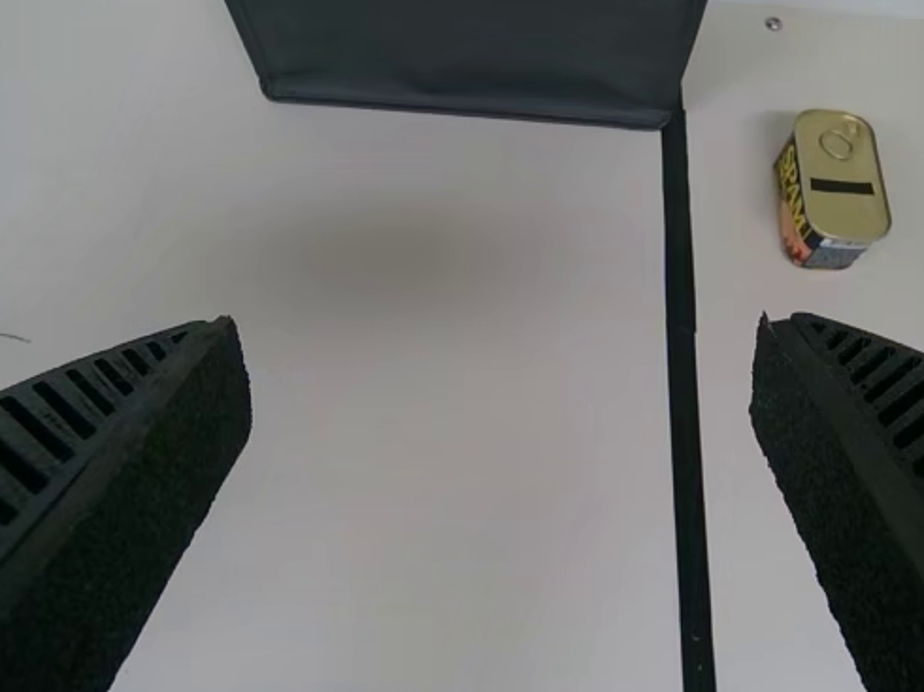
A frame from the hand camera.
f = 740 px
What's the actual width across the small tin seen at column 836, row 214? 6.5 centimetres.
